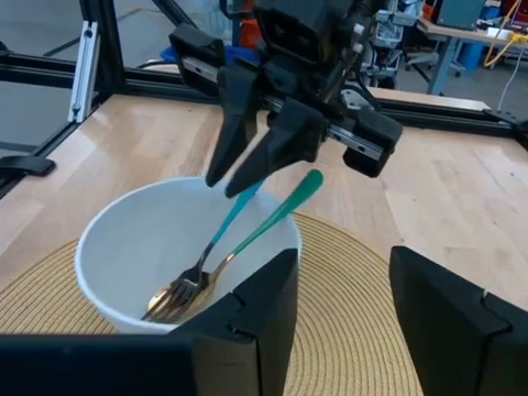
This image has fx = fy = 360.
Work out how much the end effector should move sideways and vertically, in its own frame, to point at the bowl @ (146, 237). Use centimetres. You'd move 14.5cm left and 7.6cm down.
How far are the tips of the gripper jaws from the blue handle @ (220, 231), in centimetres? About 20.3cm straight-line.
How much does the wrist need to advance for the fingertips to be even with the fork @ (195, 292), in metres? The fork @ (195, 292): 0.138m.
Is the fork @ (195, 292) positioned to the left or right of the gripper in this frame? Left, no doubt.
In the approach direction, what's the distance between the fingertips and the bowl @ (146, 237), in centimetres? Around 16.8cm forward.
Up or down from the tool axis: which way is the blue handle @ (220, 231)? The gripper should go down.
